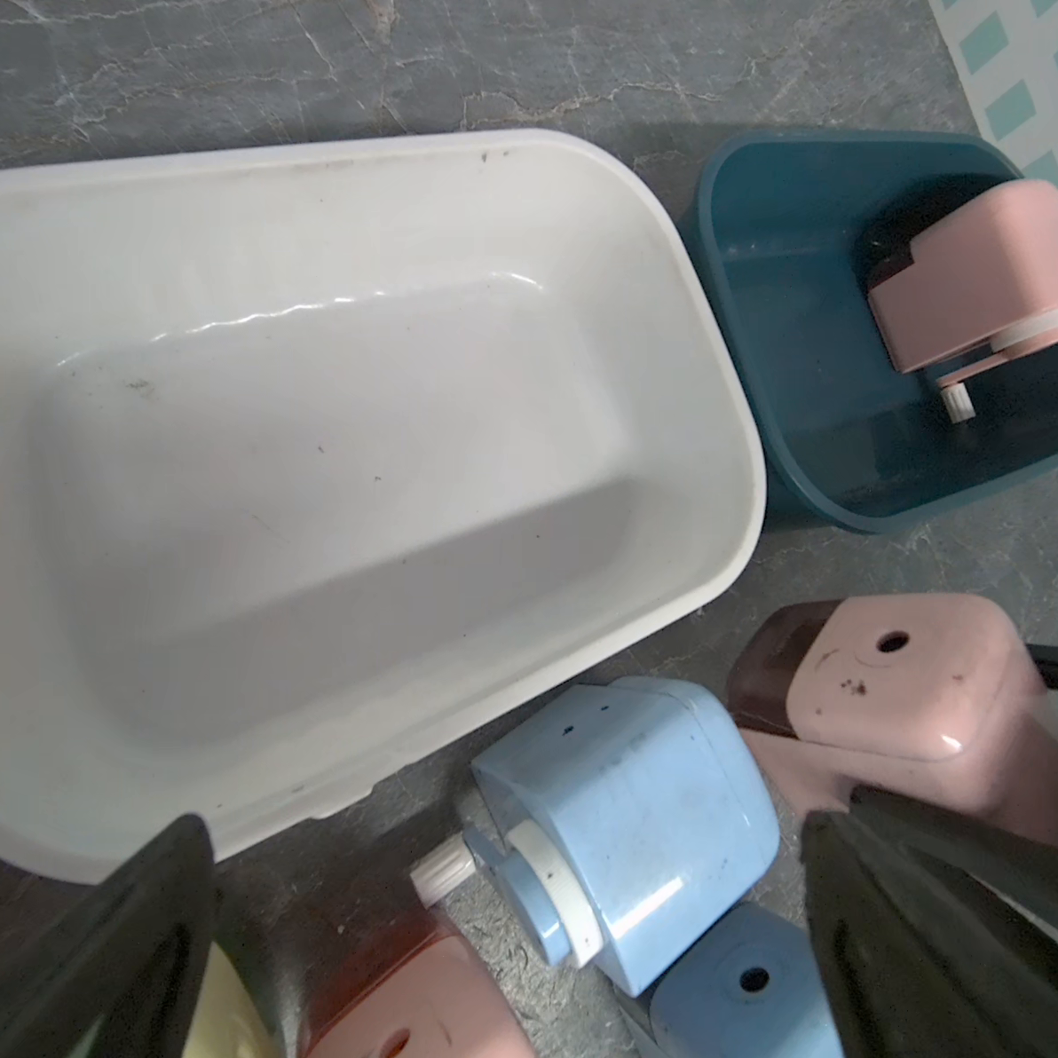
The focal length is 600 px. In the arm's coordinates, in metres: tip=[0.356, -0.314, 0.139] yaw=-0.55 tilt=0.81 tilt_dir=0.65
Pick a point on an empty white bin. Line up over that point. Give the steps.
Empty white bin: at (193, 161)
Going straight down, the gripper lands at: (372, 766)
Gap right in the image ≈ -0.069 m
Gap up in the image ≈ 0.153 m
Image right, in the arm's axes = (cos(yaw), sin(yaw)) = (cos(-0.55), sin(-0.55)) = (0.853, -0.523)
Image up, in the arm's axes = (-sin(yaw), cos(yaw)) = (0.523, 0.853)
Move = gap right × image right + gap up × image up = -0.069 × (0.853, -0.523) + 0.153 × (0.523, 0.853) = (0.021, 0.167) m
Target = tip + move = (0.356, -0.314) + (0.021, 0.167) = (0.377, -0.147) m
Distance to move = √(0.021² + 0.167²) = 0.168 m
Lined up to begin with (within 0.02 m)? 0.168 ≥ 0.02, so no
